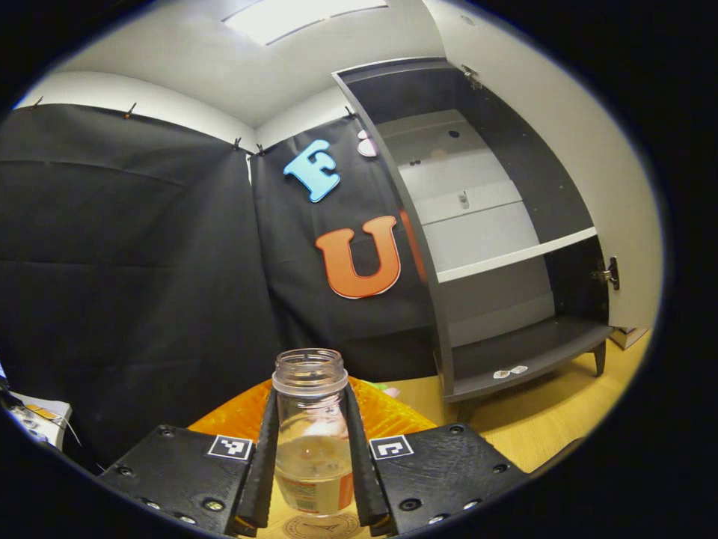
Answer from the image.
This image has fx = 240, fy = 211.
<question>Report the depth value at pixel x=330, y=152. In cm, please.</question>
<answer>100.1cm</answer>
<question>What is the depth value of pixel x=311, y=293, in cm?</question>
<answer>87.7cm</answer>
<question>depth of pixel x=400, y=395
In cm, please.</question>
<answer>59.1cm</answer>
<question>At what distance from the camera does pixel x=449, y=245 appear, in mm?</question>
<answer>591mm</answer>
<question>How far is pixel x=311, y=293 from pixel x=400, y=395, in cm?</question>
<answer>51.7cm</answer>
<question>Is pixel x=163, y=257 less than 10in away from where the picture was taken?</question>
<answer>No</answer>
